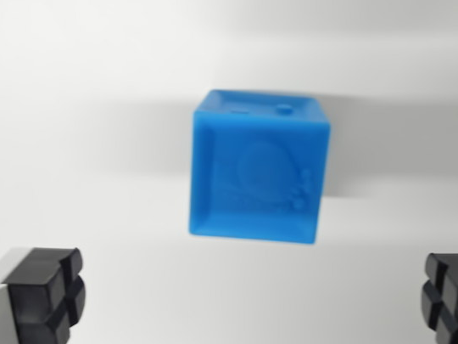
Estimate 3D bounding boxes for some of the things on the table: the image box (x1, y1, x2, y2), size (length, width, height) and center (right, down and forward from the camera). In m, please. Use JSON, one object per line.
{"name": "blue plastic cube", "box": [190, 90, 330, 243], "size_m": [0.052, 0.051, 0.053], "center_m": [0.013, -0.006, 0.194]}

